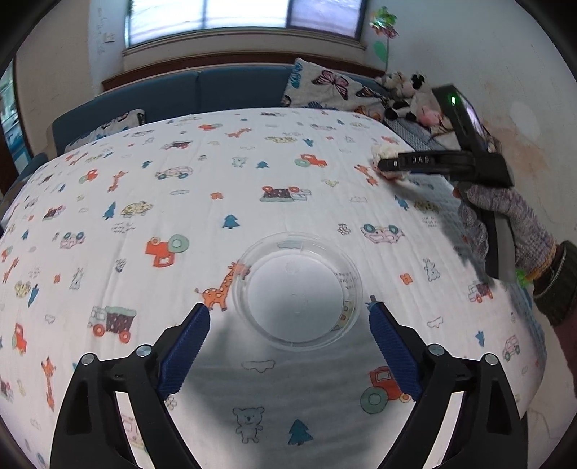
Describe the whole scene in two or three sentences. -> A table covered with a white cloth printed with small animals, vehicles and trees has a round white plate on it. Two black gripper fingers reach in from the bottom edge, and at the right another black gripper-like device is held over the table by someone in a patterned sleeve or glove. Behind the table are a dark blue bench seat, a patterned cushion, some soft toys and a window.
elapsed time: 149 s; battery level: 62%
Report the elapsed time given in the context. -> The elapsed time is 149 s.
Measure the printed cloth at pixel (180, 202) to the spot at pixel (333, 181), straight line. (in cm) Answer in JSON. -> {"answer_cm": 18.3}
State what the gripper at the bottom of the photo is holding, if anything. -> Nothing
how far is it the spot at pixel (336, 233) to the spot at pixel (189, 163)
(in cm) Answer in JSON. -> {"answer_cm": 21.7}
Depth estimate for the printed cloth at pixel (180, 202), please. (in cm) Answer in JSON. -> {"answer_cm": 22.0}
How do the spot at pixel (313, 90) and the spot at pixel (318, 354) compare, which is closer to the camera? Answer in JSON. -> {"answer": "spot at pixel (318, 354)"}
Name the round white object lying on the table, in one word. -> Plate
